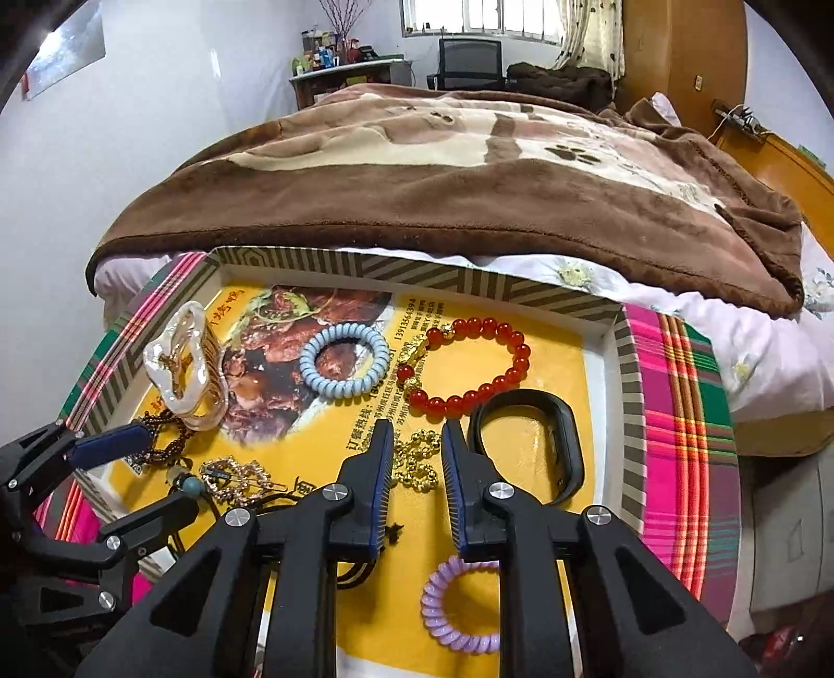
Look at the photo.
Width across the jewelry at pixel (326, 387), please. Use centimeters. 5.4
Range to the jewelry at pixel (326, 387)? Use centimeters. 17.1
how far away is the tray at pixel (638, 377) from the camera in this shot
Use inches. 5.2
